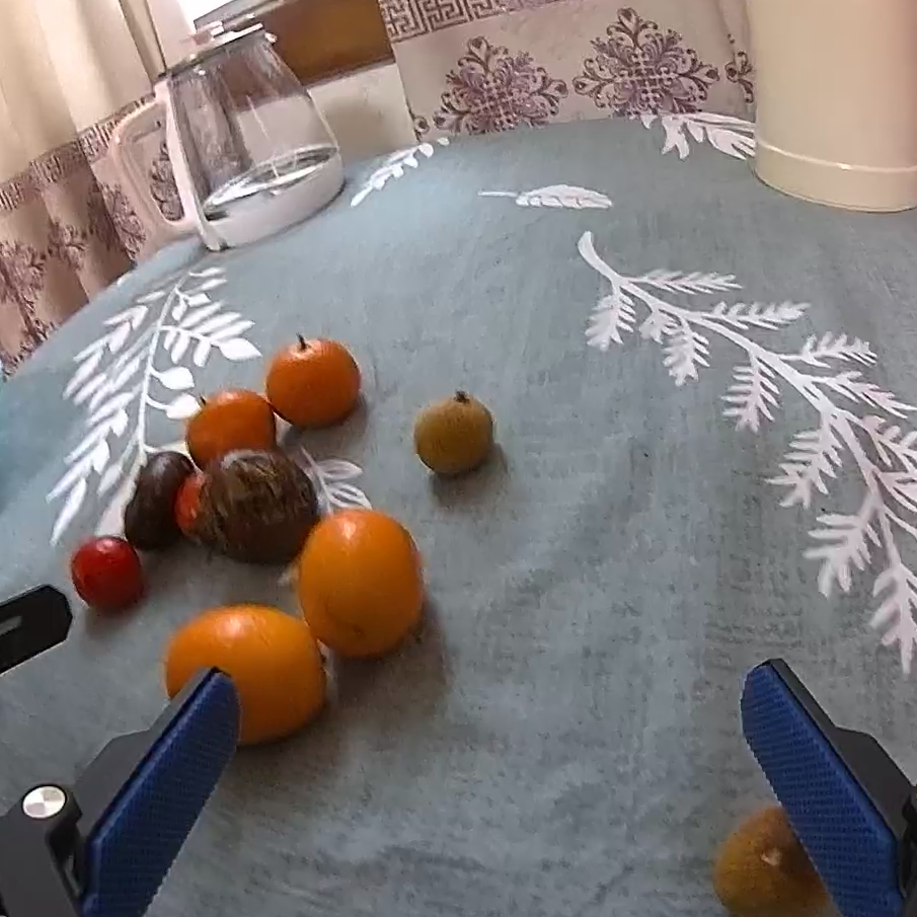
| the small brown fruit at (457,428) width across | 3 centimetres |
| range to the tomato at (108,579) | 20 centimetres |
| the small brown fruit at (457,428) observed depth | 21 centimetres |
